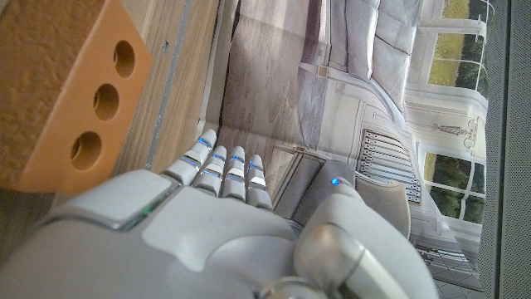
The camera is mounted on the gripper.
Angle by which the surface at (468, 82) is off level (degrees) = 74°
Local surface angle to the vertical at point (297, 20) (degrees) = 3°
